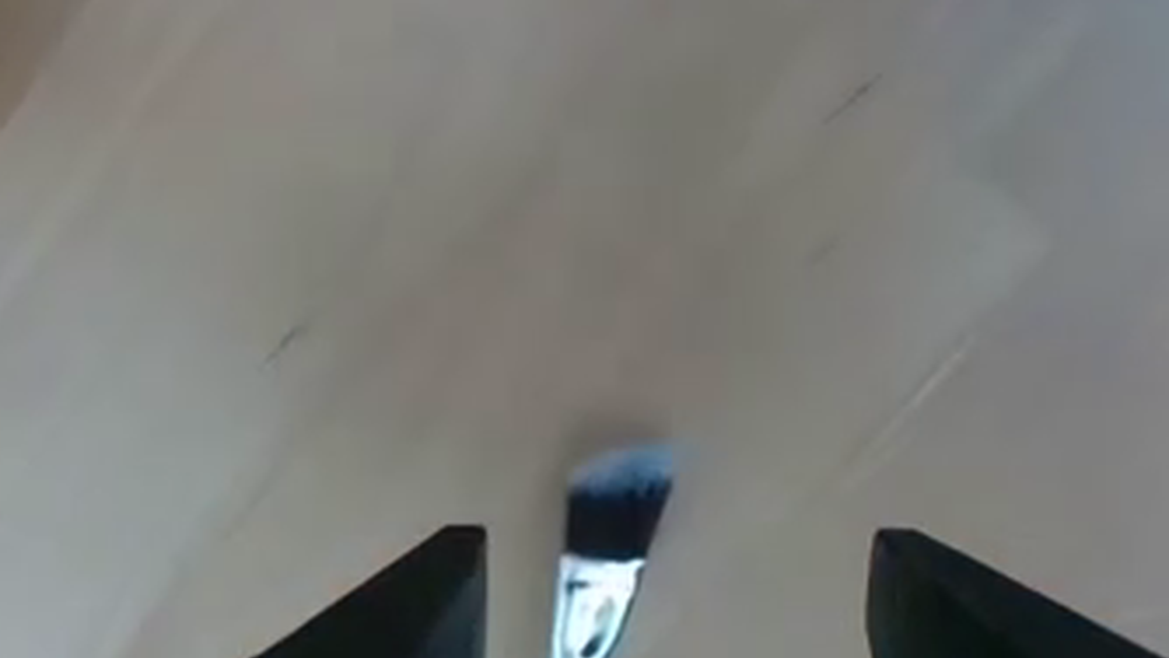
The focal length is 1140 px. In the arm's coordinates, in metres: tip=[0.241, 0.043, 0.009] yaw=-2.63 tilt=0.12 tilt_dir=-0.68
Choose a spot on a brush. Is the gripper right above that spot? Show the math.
Brush: at (579, 656)
Where the gripper would land: (668, 504)
Offset right in the picture ≈ -0.011 m
Offset up in the picture ≈ -0.019 m
Picture right, in the arm's axes = (cos(yaw), sin(yaw)) = (cos(-2.63), sin(-2.63)) = (-0.872, -0.490)
Picture up, in the arm's axes = (-sin(yaw), cos(yaw)) = (0.490, -0.872)
Move = offset right × picture right + offset up × picture up = -0.011 × (-0.872, -0.490) + (-0.019) × (0.490, -0.872) = (0.000, 0.022) m
New position = tip + move = (0.241, 0.043) + (0.000, 0.022) = (0.241, 0.065) m
Length of the move = √(0.000² + 0.022²) = 0.022 m
Lined up (within 0.02 m)? 0.022 ≥ 0.02, so no
